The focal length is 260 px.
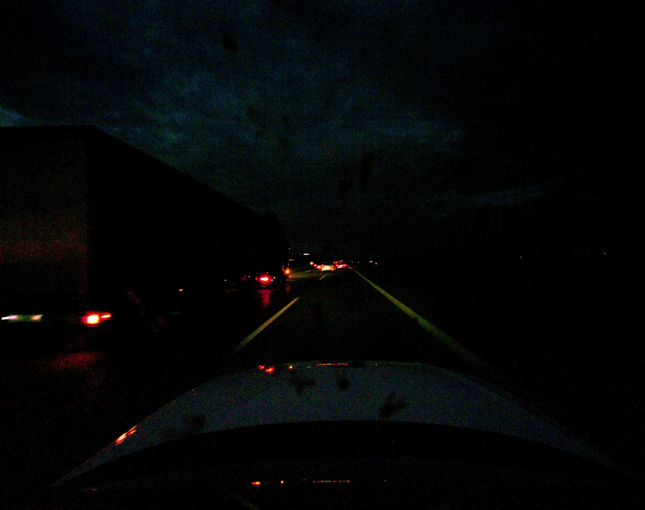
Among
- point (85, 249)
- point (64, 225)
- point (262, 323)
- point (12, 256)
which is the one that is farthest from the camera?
point (262, 323)

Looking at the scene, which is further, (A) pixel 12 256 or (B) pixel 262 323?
(B) pixel 262 323

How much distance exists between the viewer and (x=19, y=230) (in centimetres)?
389

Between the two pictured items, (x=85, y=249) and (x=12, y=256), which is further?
(x=85, y=249)

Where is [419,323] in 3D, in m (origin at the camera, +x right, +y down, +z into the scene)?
(2.31, 1.60, 6.06)

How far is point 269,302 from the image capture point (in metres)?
9.90

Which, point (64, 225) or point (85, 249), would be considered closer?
point (64, 225)

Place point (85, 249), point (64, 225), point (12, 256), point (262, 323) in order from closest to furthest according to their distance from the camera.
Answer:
1. point (12, 256)
2. point (64, 225)
3. point (85, 249)
4. point (262, 323)

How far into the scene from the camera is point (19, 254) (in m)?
3.88

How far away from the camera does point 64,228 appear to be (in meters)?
4.47

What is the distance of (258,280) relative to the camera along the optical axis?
14.2m

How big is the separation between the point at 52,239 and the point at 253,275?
10305mm

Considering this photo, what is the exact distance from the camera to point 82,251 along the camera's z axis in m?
4.76

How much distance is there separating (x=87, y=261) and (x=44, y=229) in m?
0.83

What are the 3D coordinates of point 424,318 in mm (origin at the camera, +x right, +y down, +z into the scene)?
(2605, 1593, 6518)

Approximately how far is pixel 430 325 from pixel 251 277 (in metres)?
10.3

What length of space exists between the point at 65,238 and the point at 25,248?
0.58 metres

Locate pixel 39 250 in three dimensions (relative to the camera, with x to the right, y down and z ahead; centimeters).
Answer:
(-404, -6, 410)

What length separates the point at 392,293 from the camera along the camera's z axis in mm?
11743

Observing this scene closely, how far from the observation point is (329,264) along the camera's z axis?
35042 mm

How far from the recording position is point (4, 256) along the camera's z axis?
372 centimetres

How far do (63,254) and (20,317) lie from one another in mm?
1026

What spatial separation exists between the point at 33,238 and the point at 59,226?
406 millimetres
